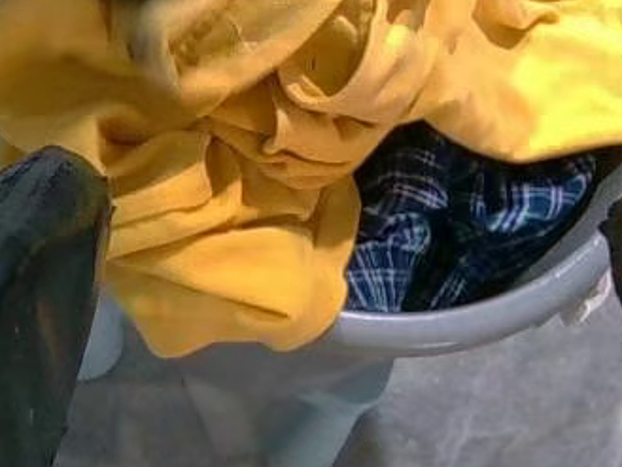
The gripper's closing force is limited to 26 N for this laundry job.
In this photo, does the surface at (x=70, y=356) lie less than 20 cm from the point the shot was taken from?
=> yes
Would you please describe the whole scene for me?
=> A bunched yellow cloth hangs over the edge of a light grey container, and a dark blue plaid cloth lies inside it. Dark gripper parts show at the left and right edges of the view. A grey floor is visible below.
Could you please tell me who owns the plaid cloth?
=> Sorry, the photo can't show that.
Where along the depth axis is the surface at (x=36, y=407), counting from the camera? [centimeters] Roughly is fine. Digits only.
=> 8
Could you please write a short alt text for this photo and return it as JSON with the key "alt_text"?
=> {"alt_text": "Yellow fabric draped over the rim of a grey container with dark plaid cloth inside"}
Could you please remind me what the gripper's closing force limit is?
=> The gripper's closing force limit is 26 N.
